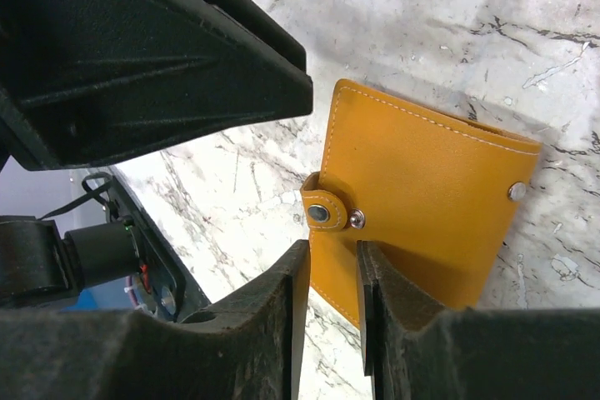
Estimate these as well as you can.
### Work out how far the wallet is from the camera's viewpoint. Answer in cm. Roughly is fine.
13

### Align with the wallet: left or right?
right

